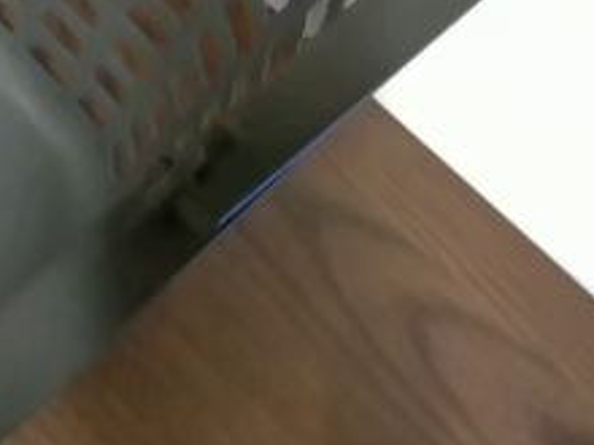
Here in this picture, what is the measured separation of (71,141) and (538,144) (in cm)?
27.6

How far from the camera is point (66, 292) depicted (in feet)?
0.48

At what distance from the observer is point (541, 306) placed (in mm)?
570

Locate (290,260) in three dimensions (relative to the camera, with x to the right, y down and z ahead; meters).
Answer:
(-0.006, 0.022, 0.500)

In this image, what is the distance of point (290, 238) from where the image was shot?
505 mm

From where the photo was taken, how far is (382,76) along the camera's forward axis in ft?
0.64

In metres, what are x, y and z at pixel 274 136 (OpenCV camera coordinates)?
(-0.005, -0.017, 0.176)

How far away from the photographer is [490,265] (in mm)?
565

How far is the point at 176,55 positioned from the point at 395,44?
168 mm

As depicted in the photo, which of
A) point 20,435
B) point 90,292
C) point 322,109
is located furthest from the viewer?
point 20,435

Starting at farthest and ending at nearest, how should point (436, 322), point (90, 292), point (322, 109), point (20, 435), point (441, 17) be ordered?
point (436, 322)
point (20, 435)
point (441, 17)
point (322, 109)
point (90, 292)

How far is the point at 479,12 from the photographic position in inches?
19.59

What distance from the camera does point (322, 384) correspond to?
479mm

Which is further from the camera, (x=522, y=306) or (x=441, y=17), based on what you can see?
(x=522, y=306)

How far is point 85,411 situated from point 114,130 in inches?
5.35

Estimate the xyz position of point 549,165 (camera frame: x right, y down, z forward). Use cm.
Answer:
(14.6, -3.3, 54.5)

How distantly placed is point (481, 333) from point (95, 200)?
0.25m

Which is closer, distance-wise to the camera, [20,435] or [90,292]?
[90,292]

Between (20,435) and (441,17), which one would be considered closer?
(441,17)

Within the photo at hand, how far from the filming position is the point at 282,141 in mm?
176

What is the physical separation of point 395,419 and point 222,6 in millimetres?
262

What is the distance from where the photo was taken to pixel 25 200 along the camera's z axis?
1.299 feet

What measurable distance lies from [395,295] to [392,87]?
133 millimetres
